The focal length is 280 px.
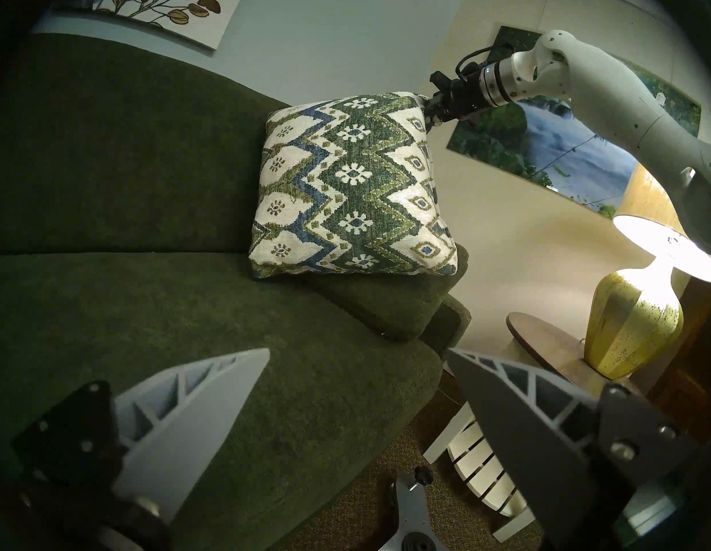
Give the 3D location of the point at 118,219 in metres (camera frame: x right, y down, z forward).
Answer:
(-0.473, -0.113, 0.489)

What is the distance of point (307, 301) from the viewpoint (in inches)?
24.01

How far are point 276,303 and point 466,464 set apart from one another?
907mm

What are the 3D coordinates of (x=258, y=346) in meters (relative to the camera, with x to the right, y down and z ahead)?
(-0.150, 0.110, 0.423)

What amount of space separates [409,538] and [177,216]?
0.976m

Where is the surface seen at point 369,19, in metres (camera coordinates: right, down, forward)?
(0.066, -1.186, 1.112)

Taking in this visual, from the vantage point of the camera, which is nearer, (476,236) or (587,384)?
(587,384)

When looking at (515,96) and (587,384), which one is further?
(587,384)

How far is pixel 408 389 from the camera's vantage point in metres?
0.520

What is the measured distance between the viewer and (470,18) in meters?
1.359

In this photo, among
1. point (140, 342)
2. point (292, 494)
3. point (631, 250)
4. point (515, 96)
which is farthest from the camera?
point (631, 250)

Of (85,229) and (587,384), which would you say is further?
(587,384)

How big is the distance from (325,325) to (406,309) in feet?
0.543

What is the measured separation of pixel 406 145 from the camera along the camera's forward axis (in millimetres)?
508

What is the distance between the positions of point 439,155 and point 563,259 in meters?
0.883

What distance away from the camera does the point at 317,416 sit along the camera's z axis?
0.368m

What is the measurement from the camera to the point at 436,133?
5.216 ft

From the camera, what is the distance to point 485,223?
1467 mm

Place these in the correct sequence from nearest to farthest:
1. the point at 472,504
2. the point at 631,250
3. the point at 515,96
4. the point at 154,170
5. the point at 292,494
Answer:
the point at 292,494 → the point at 515,96 → the point at 154,170 → the point at 472,504 → the point at 631,250

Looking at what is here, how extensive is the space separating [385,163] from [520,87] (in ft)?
0.843

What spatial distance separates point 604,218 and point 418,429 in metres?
1.280

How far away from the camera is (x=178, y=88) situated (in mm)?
524

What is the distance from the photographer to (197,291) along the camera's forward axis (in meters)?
0.489
